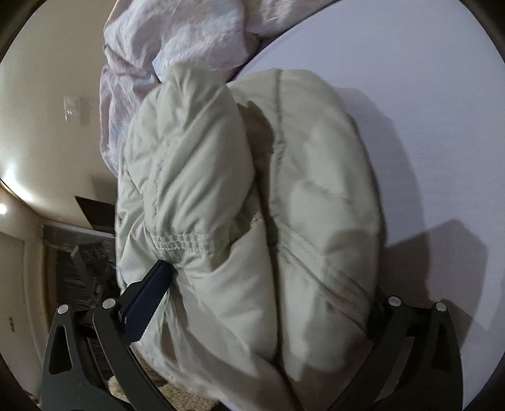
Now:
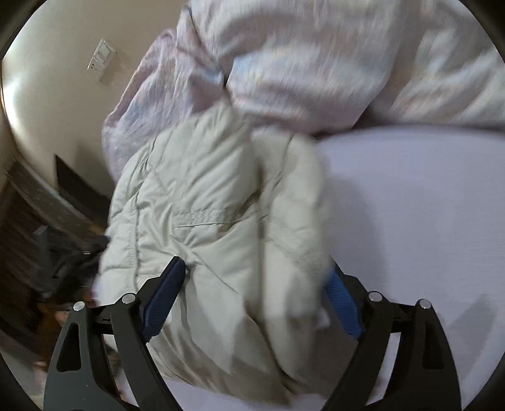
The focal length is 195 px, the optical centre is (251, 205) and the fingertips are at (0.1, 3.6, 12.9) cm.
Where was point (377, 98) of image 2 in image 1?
[247, 28]
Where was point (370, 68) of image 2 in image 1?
[225, 13]
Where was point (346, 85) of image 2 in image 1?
[217, 35]
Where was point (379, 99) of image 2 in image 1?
[249, 27]
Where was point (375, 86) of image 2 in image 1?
[236, 22]
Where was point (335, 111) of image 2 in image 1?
[224, 57]
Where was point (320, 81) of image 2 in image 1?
[201, 43]
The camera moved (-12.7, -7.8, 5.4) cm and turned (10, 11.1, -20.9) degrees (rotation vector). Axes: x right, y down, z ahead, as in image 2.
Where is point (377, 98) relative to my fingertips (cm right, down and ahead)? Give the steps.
Match in image 1: (247, 28)
Lens distortion: too large to triangulate
Depth ≈ 19.3 cm
Right of the camera ≈ 17.0 cm
Down from the camera ≈ -14.5 cm
Offset = (right, down, depth) − fingertips = (17.0, -14.5, 19.3) − (0.1, 3.6, 12.9) = (16.9, -18.1, 6.4) cm
Would closing now pinch that exact spot? no
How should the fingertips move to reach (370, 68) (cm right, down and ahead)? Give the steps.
Match in image 1: (225, 13)
Lens distortion: too large to triangulate
Depth ≈ 16.3 cm
Right of the camera ≈ 14.8 cm
Down from the camera ≈ -17.1 cm
Offset = (right, down, depth) − fingertips = (14.8, -17.1, 16.3) − (0.1, 3.6, 12.9) = (14.7, -20.7, 3.4) cm
Would closing now pinch that exact spot? no
